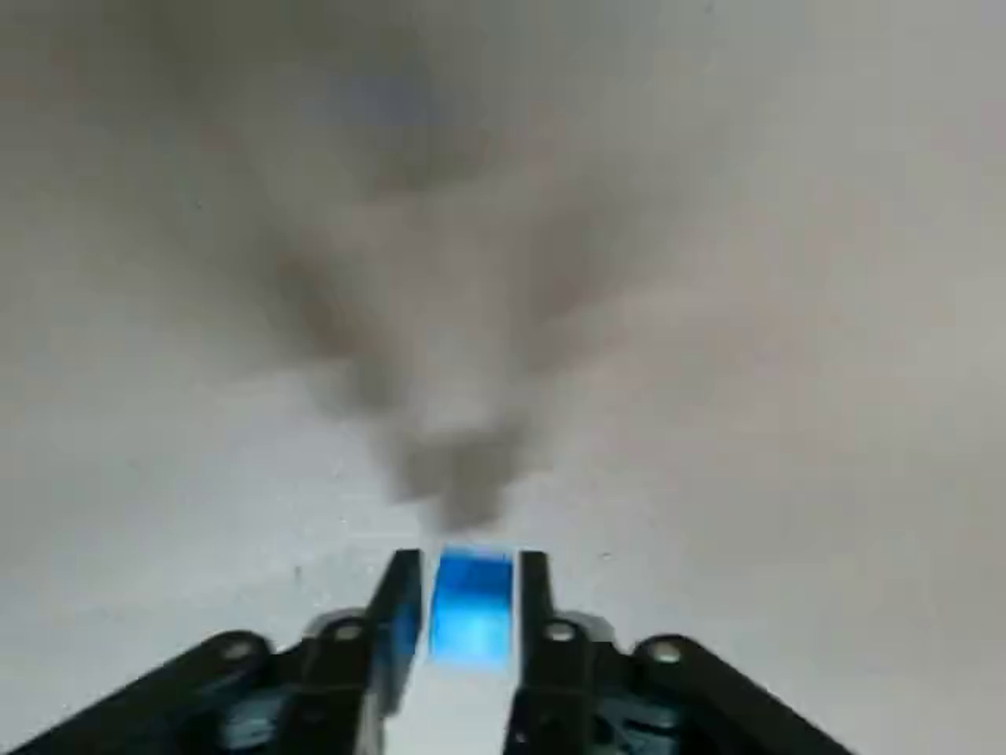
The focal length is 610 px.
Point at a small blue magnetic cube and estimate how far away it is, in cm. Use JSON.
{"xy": [473, 590], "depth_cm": 13.6}
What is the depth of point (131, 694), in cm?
9.2
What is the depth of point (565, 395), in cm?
15.8
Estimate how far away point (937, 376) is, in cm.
17.2
